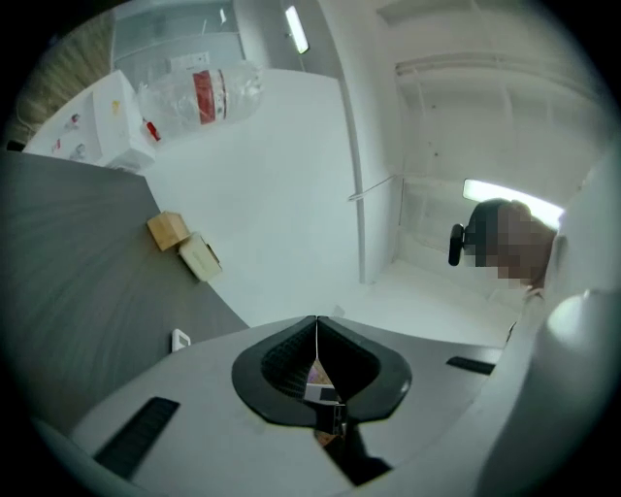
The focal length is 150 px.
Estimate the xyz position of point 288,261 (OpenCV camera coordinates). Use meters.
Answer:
(-0.176, 0.118, 1.067)

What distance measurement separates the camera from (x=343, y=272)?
161.2cm

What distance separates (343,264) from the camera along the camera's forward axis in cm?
156.2

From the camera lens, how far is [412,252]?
7.288 ft

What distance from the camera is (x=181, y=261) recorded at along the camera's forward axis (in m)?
0.521

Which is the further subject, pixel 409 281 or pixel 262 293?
pixel 409 281

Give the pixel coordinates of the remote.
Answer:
(180, 340)

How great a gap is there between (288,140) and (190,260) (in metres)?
0.844

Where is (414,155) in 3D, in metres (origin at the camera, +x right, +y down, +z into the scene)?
(1.409, -1.240, 1.587)

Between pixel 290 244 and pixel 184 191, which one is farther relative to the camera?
pixel 290 244

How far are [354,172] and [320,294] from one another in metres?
1.235

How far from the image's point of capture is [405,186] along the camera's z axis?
1905 mm

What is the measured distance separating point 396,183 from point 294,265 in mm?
1738

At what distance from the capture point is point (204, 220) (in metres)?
0.636

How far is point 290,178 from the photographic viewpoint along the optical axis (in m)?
0.867

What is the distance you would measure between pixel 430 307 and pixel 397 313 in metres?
0.506

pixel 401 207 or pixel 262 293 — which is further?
pixel 401 207

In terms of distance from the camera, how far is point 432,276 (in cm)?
199.2
